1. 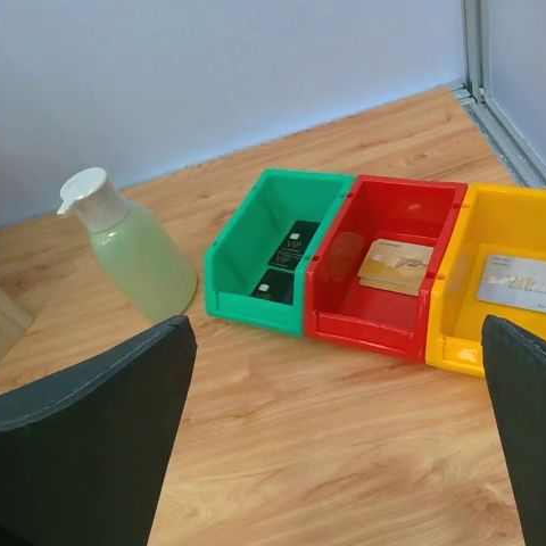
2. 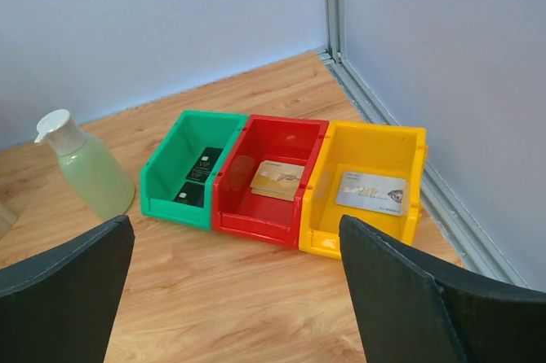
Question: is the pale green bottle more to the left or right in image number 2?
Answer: left

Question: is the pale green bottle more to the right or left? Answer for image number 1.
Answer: left

